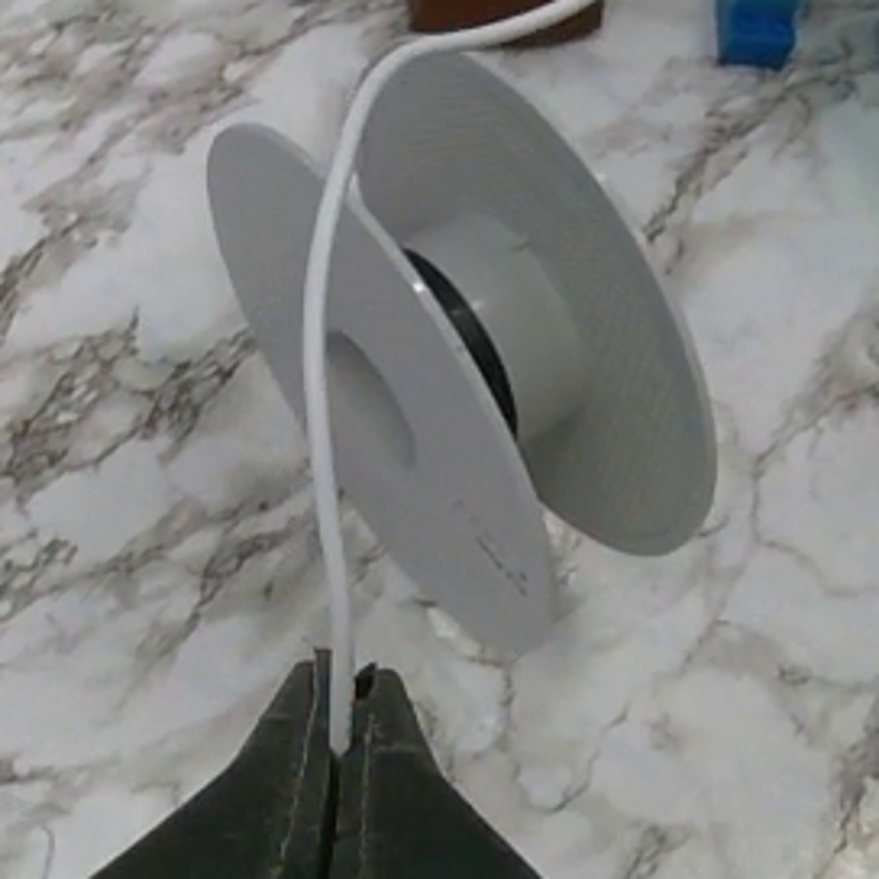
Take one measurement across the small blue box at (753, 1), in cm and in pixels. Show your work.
True size ≈ 4.2 cm
Edge pixels: (715, 1), (806, 1)
Apparent size = 806 − 715 = 91 px
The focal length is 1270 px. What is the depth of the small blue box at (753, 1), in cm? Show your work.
Distance = focal length × true size / apparent size = 1270 × 4.2 / 91 = 58.6 cm
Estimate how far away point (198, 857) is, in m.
0.089
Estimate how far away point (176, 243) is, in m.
0.557
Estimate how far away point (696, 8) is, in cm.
62.2
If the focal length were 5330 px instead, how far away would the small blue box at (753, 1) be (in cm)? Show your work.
Distance = focal length × true size / apparent size = 5330 × 4.2 / 91 = 246.0 cm
